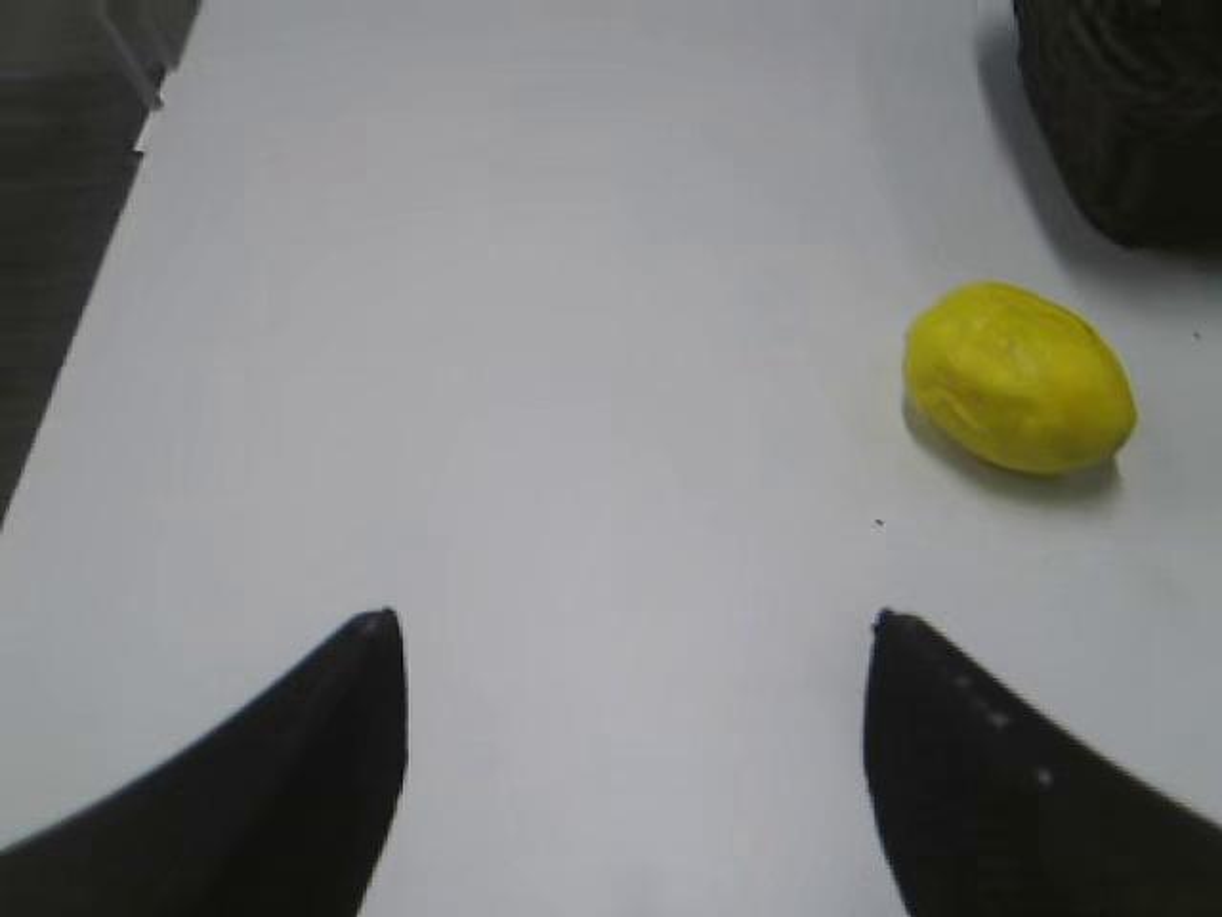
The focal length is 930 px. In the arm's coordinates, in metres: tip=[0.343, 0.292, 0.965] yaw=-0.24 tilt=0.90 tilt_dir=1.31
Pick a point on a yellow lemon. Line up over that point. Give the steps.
Yellow lemon: at (1007, 371)
Going straight down, the gripper lands at: (605, 873)
Offset right in the picture: about 0.140 m
Offset up in the picture: about 0.157 m
Picture right, in the arm's axes = (cos(yaw), sin(yaw)) = (cos(-0.24), sin(-0.24)) = (0.971, -0.238)
Picture up, in the arm's axes = (-sin(yaw), cos(yaw)) = (0.238, 0.971)
Move = offset right * picture right + offset up * picture up = 0.140 * (0.971, -0.238) + 0.157 * (0.238, 0.971) = (0.173, 0.119) m
New position = tip + move = (0.343, 0.292) + (0.173, 0.119) = (0.516, 0.411) m
Distance to move = sqrt(0.173^2 + 0.119^2) = 0.210 m
Lined up before moving (within 0.02 m)? 0.210 >= 0.02, so no
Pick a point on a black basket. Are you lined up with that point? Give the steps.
Black basket: at (1121, 75)
Going straight down, the gripper lands at: (605, 873)
Offset right in the picture: about 0.192 m
Offset up in the picture: about 0.268 m
Picture right, in the arm's axes = (cos(yaw), sin(yaw)) = (cos(-0.24), sin(-0.24)) = (0.971, -0.238)
Picture up, in the arm's axes = (-sin(yaw), cos(yaw)) = (0.238, 0.971)
Move = offset right * picture right + offset up * picture up = 0.192 * (0.971, -0.238) + 0.268 * (0.238, 0.971) = (0.250, 0.215) m
New position = tip + move = (0.343, 0.292) + (0.250, 0.215) = (0.593, 0.507) m
Distance to move = sqrt(0.250^2 + 0.215^2) = 0.330 m
Lined up (within 0.02 m)? 0.330 >= 0.02, so no
